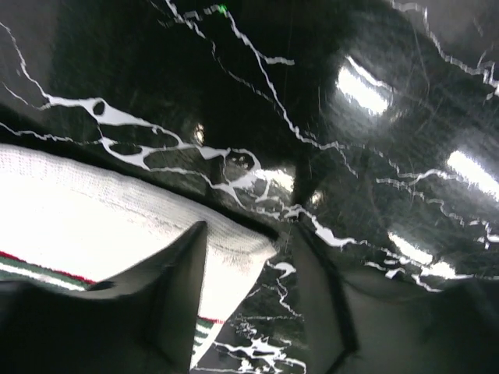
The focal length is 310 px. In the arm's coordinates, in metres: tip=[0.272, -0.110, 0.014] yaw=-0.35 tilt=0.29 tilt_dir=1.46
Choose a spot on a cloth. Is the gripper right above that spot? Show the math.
Cloth: pixel (79, 222)
Going straight down, the gripper lands at: (250, 220)
Error right in the image ≈ -0.091 m
Error up in the image ≈ -0.004 m
Image right, in the arm's axes = (cos(yaw), sin(yaw)) = (cos(-0.35), sin(-0.35)) = (0.939, -0.343)
Image up, in the arm's axes = (-sin(yaw), cos(yaw)) = (0.343, 0.939)
Move = error right × image right + error up × image up = -0.091 × (0.939, -0.343) + (-0.004) × (0.343, 0.939) = (-0.087, 0.027) m
New position = tip + move = (0.272, -0.110) + (-0.087, 0.027) = (0.185, -0.083) m
Distance to move = √((-0.087)² + 0.027²) = 0.091 m
Lined up (within 0.02 m)? 0.091 ≥ 0.02, so no
